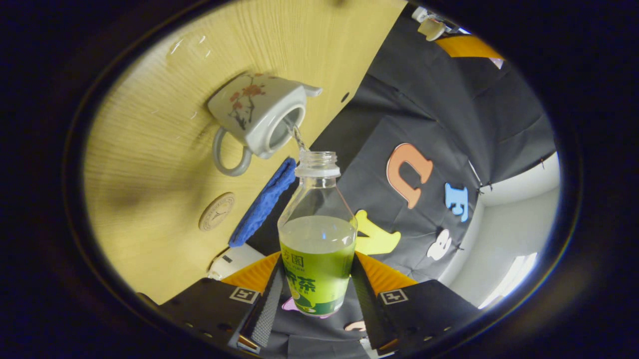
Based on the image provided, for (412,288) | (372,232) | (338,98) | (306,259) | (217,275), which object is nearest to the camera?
(412,288)

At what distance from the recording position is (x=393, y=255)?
710 millimetres

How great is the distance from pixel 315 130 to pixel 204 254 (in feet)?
2.036

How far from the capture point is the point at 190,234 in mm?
231

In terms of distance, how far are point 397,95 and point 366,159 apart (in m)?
0.572

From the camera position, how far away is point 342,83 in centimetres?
43.8

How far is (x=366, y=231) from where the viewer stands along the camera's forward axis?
0.686m

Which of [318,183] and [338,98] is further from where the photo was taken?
[338,98]

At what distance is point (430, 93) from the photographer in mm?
645

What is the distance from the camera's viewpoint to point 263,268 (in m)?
0.097

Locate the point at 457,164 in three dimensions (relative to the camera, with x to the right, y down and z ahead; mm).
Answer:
(1024, -163, 868)

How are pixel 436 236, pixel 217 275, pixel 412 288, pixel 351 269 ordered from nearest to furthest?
pixel 412 288
pixel 351 269
pixel 217 275
pixel 436 236

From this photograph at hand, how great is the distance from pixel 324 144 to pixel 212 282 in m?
0.683

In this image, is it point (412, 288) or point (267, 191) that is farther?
point (267, 191)

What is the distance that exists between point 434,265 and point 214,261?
4.192 feet

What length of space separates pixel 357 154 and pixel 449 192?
2.529 feet

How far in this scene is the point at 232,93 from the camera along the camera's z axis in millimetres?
115

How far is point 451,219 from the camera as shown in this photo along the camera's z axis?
83.2 cm

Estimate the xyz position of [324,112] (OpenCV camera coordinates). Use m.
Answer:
(0.010, -0.287, 0.518)

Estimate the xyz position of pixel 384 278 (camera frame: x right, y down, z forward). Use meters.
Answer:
(0.041, 0.071, 0.081)

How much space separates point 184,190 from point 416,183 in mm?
954

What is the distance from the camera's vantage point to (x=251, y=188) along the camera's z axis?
1.396 feet

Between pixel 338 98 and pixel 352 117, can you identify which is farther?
pixel 352 117
